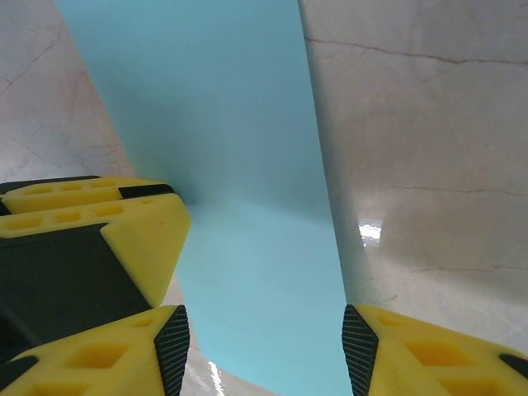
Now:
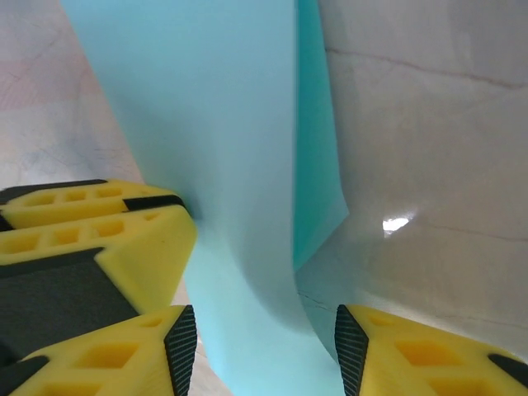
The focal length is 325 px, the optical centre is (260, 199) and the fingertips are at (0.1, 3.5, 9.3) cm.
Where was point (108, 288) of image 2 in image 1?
[111, 261]
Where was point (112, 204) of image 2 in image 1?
[109, 191]
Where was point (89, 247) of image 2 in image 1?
[93, 223]
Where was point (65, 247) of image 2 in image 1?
[69, 224]
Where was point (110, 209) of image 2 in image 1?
[107, 195]
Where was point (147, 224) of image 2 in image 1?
[145, 207]
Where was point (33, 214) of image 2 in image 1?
[33, 201]
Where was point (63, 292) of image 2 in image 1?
[67, 264]
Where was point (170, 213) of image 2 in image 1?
[165, 199]
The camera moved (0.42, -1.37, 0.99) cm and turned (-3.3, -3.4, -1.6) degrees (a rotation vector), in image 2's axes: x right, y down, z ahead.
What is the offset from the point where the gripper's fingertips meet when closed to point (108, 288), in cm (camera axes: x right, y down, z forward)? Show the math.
In image 1: (111, 261)
Lens distortion: small
With the camera's turn undone = (111, 261) rotated by (3.3, 3.4, 1.6) degrees = (134, 237)
Parallax in y = 237 - 288 = -51 px
Pixels from centre = 237 - 199 = 38 px
Depth = (focal length · move down - pixels from centre · move ahead) / parallax = (325 · (-1.37) - 38 · 0.99) / (-51) = (-445.25 - 37.62) / (-51) = -482.87 / (-51) = 9.5 cm
Right of the camera = (x - centre x) · depth / focal length = (108 - 260) · 9.5 / 325 = -4.4 cm
Down from the camera = (y - centre y) · depth / focal length = (288 - 199) · 9.5 / 325 = 2.6 cm
Offset = (right, down, depth) - fingertips = (-4.4, 2.6, 9.5) - (0.1, 3.5, 9.3) = (-4.5, -0.9, 0.2) cm
Is that point where the fingertips would close? maybe
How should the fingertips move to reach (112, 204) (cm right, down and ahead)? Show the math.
In image 1: (109, 191)
Lens distortion: small
With the camera's turn undone = (109, 191) rotated by (3.3, 3.4, 1.6) degrees = (132, 169)
Parallax in y = 169 - 204 = -35 px
Pixels from centre = 169 - 199 = -30 px
Depth = (focal length · move down - pixels from centre · move ahead) / parallax = (325 · (-1.37) - (-30) · 0.99) / (-35) = (-445.25 - (-29.7)) / (-35) = -415.55 / (-35) = 11.9 cm
Right of the camera = (x - centre x) · depth / focal length = (112 - 260) · 11.9 / 325 = -5.4 cm
Down from the camera = (y - centre y) · depth / focal length = (204 - 199) · 11.9 / 325 = 0.2 cm
Offset = (right, down, depth) - fingertips = (-5.4, 0.2, 11.9) - (0.1, 3.5, 9.3) = (-5.5, -3.3, 2.6) cm
Is that point where the fingertips would close? no
